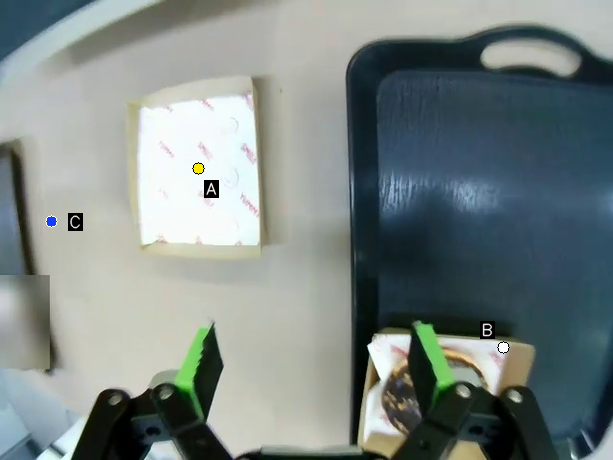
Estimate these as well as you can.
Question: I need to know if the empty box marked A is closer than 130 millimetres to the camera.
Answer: Nope.

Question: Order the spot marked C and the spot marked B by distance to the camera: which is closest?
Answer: The spot marked B.

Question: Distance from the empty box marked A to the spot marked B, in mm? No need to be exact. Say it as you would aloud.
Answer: Three hundred two millimetres.

